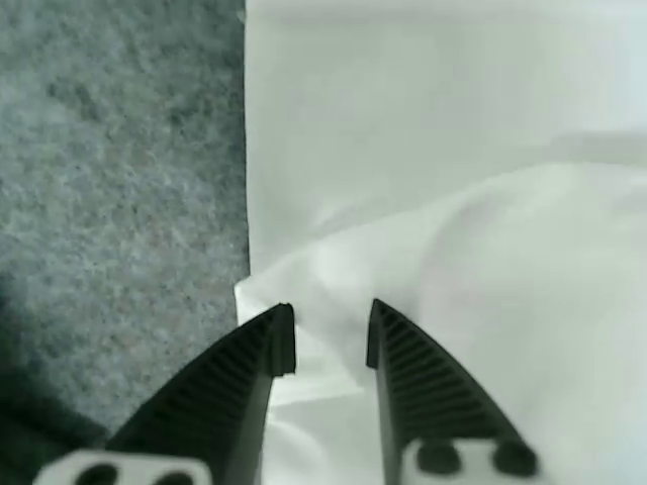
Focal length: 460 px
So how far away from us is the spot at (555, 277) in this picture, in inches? It's roughly 5.5 in from the lens.
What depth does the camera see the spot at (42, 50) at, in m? I'd say 0.115 m.
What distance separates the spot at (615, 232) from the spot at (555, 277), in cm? Roughly 2.0 cm.
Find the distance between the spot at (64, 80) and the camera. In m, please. About 0.119 m.
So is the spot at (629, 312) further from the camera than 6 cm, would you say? yes
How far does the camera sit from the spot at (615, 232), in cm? 13.1 cm, roughly.
